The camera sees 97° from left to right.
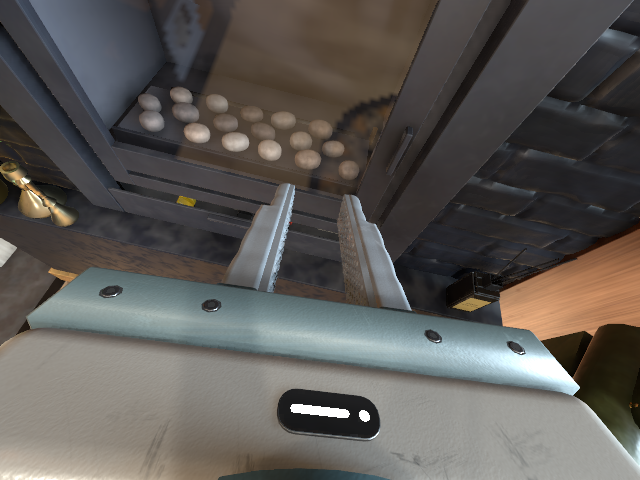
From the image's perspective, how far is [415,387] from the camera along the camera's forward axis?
0.060 m

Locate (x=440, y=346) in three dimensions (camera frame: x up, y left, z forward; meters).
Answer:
(-0.028, -0.031, 0.073)

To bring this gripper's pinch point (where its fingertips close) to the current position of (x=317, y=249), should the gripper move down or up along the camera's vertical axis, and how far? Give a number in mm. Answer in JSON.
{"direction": "down", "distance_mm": 46}

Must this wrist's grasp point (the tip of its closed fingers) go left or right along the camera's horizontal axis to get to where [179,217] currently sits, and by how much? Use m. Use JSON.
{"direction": "left", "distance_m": 0.297}

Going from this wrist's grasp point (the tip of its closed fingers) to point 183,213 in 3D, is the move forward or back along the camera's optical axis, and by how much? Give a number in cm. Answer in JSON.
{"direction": "forward", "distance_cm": 37.8}

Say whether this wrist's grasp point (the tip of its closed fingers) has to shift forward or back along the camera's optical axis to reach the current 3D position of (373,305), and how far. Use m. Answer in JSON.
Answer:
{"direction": "back", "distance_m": 0.107}

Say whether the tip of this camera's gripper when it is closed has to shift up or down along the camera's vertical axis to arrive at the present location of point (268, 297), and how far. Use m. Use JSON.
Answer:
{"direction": "down", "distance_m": 0.041}

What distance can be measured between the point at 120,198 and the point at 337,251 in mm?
460

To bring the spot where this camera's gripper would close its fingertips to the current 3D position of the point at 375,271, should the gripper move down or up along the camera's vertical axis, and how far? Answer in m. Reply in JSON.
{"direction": "down", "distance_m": 0.039}

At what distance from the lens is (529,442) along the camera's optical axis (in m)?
0.054

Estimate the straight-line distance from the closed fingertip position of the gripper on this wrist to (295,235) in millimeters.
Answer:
377

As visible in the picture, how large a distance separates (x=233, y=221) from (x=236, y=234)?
6.4 centimetres

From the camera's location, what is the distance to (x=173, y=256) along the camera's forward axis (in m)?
0.625

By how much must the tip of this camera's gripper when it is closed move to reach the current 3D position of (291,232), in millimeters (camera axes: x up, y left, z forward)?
(-11, 55, 366)

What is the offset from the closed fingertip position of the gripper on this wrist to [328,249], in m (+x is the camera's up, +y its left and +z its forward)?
(-0.046, -0.021, 0.399)

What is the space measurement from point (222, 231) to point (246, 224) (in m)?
0.089

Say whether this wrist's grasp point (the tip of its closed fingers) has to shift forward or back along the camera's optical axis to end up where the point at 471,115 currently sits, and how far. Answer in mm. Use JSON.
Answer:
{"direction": "forward", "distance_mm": 91}

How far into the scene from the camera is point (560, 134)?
1.080ft

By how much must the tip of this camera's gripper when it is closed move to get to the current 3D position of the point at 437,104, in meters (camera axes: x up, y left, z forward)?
(0.130, -0.137, 0.118)

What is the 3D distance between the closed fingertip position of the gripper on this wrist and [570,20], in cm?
24.4
